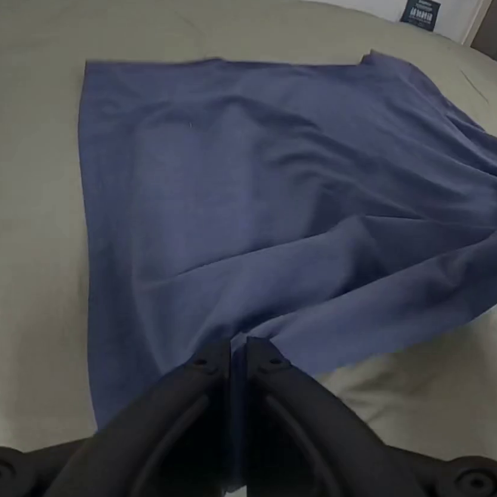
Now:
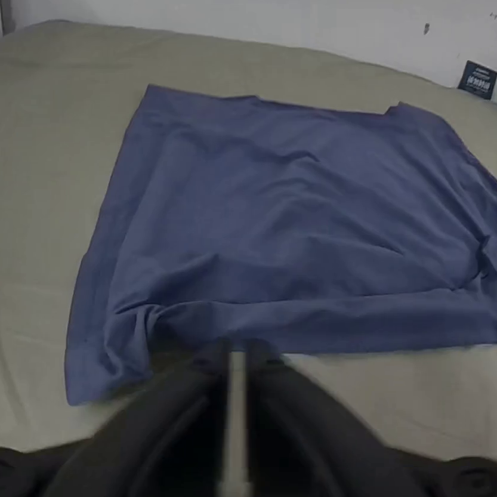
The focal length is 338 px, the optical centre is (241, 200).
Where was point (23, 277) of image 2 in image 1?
[26, 402]
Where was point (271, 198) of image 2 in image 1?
[295, 201]
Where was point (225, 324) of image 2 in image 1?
hidden
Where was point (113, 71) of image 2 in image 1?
[34, 50]
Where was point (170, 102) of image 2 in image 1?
[122, 81]
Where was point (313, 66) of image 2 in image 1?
[260, 11]
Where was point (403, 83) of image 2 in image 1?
[354, 23]
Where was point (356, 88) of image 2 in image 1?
[314, 33]
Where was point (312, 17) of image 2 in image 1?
out of view
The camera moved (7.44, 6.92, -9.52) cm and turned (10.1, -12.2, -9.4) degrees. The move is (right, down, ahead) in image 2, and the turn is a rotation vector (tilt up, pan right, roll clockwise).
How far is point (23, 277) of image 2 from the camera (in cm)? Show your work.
In image 1: (26, 402)
Lens distortion: too large to triangulate
Depth ≈ 26.6 cm
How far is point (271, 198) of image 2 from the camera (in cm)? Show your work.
In image 1: (295, 201)
Lens distortion: small
Corrected for the turn = (295, 201) rotated by (-10.1, 12.2, 9.4) degrees = (368, 279)
Shift in x = 368 − 271 = 97 px
Pixels from centre = 368 − 241 = 127 px
Depth = (focal length × move right − pixels from centre × move ahead) ÷ shift = (338 × 7.44 − 127 × (-9.52)) ÷ 97 = (2514.72 − (-1209.04)) ÷ 97 = 3723.76 ÷ 97 = 38.4 cm
